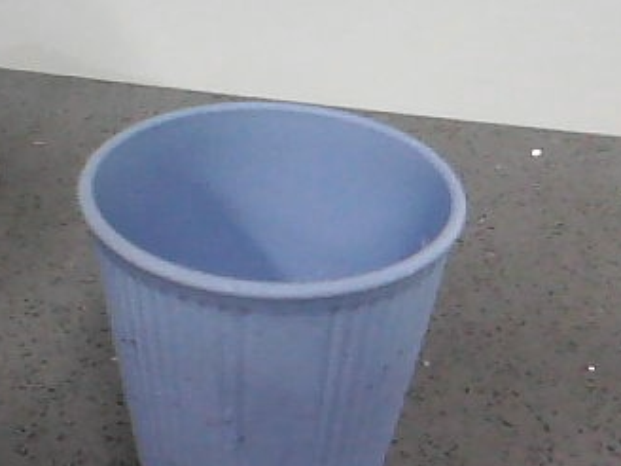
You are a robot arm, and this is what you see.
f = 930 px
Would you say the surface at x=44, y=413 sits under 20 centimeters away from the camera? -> No.
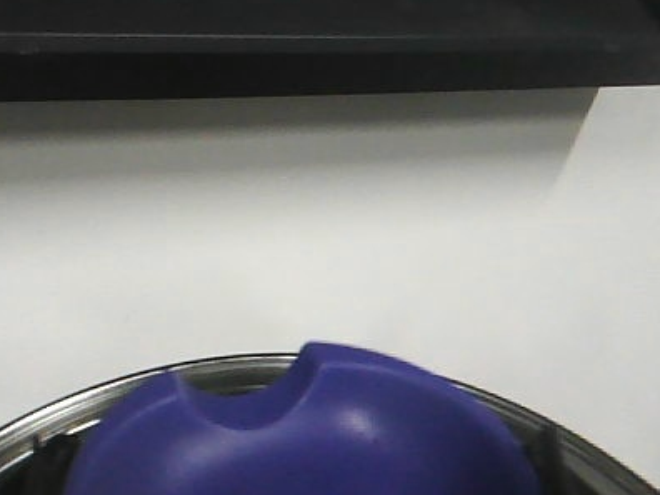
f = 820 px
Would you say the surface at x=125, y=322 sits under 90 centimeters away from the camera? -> Yes.
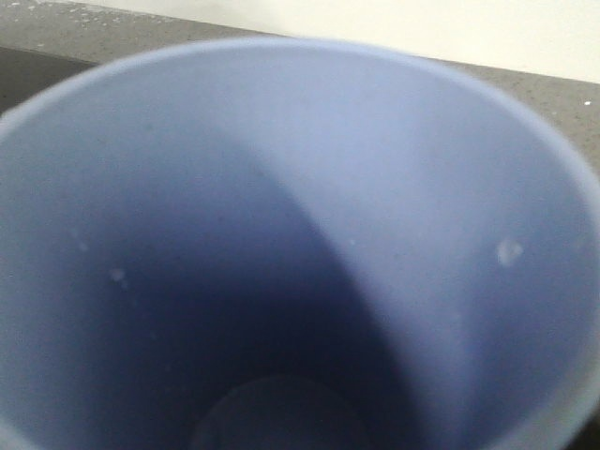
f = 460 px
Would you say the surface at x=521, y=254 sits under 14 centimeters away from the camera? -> Yes.
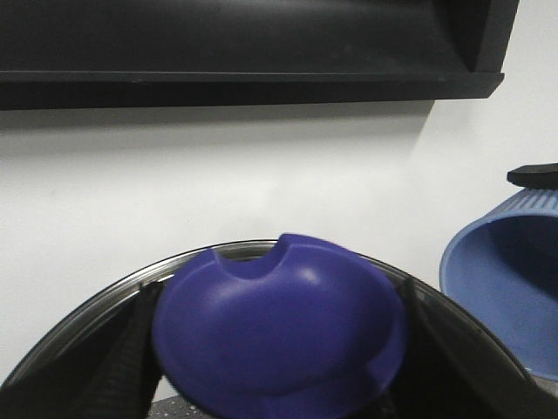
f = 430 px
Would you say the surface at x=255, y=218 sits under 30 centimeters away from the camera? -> No.
